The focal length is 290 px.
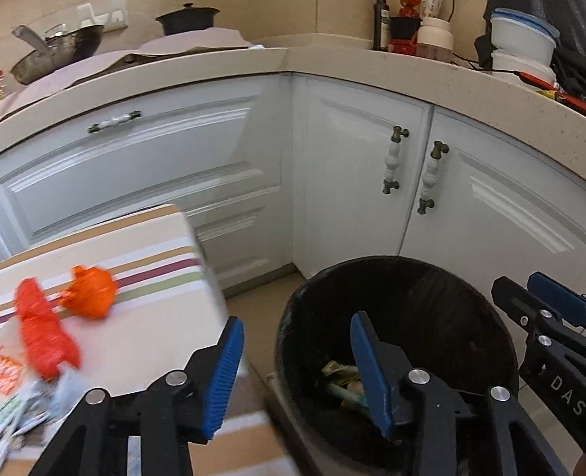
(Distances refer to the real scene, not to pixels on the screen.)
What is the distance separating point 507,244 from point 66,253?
0.56 metres

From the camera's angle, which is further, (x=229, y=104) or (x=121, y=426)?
(x=229, y=104)

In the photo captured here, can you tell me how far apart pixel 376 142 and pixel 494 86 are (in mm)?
255

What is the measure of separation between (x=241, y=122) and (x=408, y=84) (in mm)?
411

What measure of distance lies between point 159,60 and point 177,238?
453mm

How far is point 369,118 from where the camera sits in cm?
46.1

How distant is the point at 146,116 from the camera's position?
1.659 ft

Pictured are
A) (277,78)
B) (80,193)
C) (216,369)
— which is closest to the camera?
(216,369)

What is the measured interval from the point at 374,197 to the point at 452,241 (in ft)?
0.59

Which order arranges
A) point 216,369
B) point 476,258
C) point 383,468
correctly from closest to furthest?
point 216,369, point 383,468, point 476,258

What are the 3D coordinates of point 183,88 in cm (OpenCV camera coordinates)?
(-23.1, -31.8, 51.2)

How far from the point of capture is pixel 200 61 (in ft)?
1.58

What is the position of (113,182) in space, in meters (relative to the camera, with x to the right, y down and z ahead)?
(-0.404, -0.129, 0.542)

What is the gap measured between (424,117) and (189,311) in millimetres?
389

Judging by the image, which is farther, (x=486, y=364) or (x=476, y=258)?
(x=476, y=258)

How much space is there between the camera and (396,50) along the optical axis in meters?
0.72

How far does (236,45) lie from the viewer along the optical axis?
21.64 inches

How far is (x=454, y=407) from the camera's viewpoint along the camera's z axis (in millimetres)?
58

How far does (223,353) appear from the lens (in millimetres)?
92

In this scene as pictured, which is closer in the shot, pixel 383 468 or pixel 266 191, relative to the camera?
pixel 383 468

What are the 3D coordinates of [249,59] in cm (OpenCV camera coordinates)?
(-9.6, -39.1, 53.2)

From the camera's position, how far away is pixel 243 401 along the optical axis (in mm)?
149

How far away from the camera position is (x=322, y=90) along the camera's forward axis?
544 millimetres
